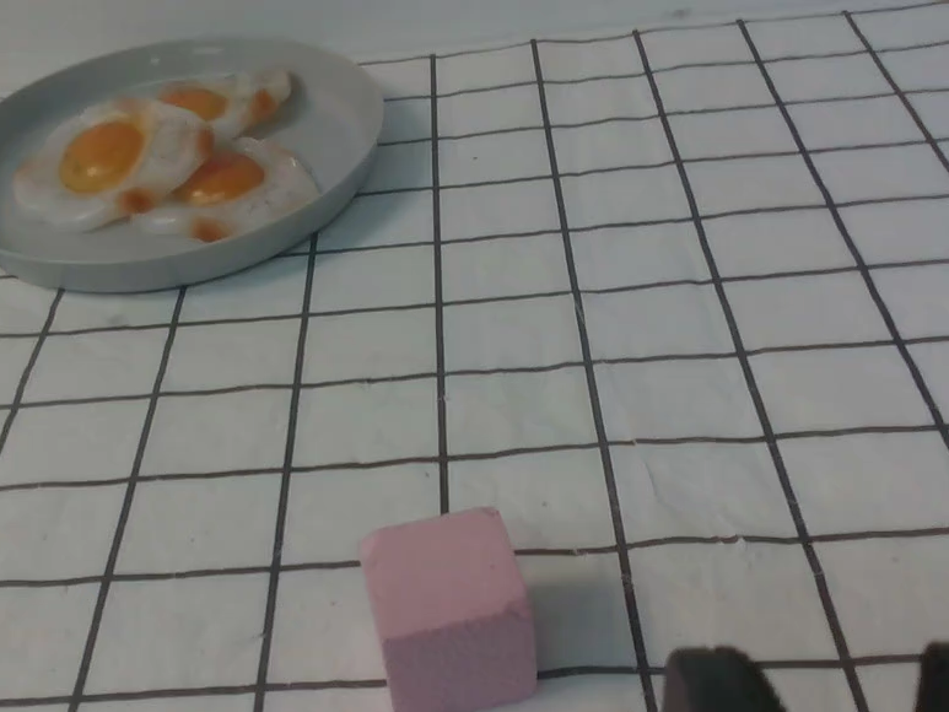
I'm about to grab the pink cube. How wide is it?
3.5cm
